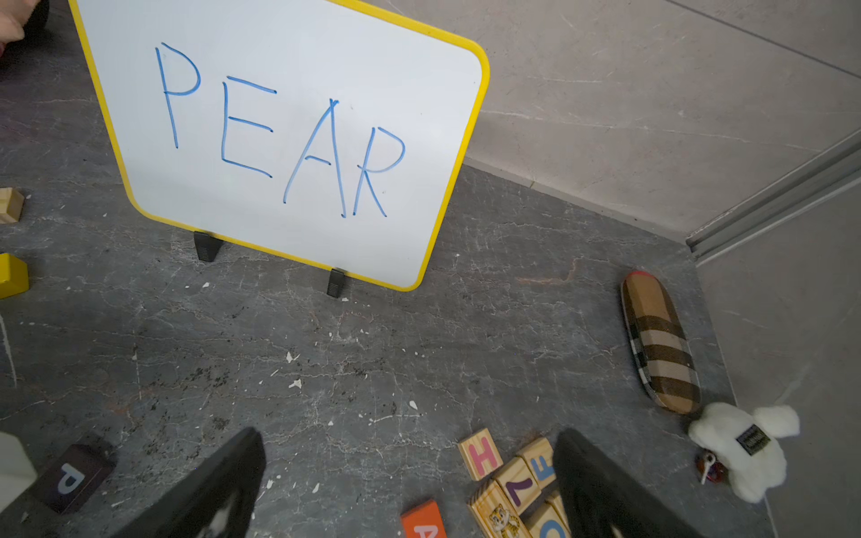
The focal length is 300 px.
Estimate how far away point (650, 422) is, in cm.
33.5
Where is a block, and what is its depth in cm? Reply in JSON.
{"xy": [422, 519], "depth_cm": 24.1}
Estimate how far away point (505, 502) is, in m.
0.258
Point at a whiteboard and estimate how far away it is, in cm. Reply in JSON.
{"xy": [279, 140], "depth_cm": 25.1}
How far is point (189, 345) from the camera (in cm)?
27.5
